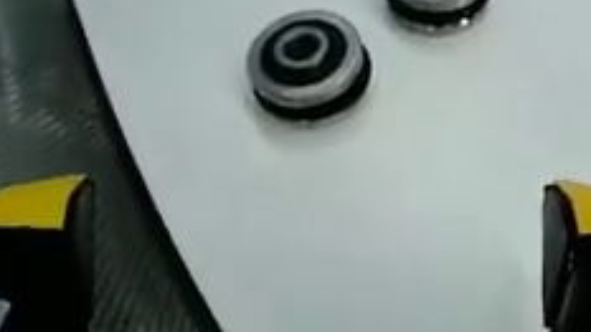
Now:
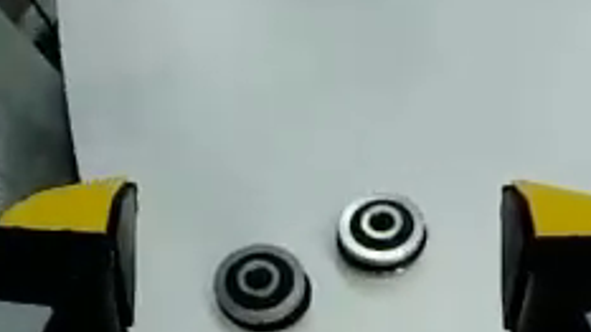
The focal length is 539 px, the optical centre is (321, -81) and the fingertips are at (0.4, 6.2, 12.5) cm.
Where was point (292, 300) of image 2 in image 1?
[345, 72]
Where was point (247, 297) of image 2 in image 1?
[289, 73]
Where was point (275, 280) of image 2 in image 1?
[322, 47]
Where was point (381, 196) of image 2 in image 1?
out of view
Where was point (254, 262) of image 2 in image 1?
[295, 30]
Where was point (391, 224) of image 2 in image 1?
out of view
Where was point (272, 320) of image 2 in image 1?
[320, 102]
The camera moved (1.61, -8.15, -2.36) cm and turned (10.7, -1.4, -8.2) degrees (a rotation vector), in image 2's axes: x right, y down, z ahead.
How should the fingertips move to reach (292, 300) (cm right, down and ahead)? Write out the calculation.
Same point in image 1: (345, 72)
Lens distortion: too large to triangulate
Depth by eye ~ 19.4 cm
Right of the camera ~ -1.3 cm
Down from the camera ~ 16.8 cm
Offset = (right, down, depth) - fingertips = (-1.3, 16.8, 19.4) - (0.4, 6.2, 12.5) = (-1.7, 10.6, 6.9) cm
Would closing now pinch that exact spot? no
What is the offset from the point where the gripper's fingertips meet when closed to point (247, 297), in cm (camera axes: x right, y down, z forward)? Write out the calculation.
Same point in image 1: (289, 73)
Lens distortion: too large to triangulate
Depth by eye ~ 19.5 cm
Right of the camera ~ -3.3 cm
Down from the camera ~ 16.8 cm
Offset = (right, down, depth) - fingertips = (-3.3, 16.8, 19.5) - (0.4, 6.2, 12.5) = (-3.7, 10.6, 7.0) cm
Would closing now pinch that exact spot? no
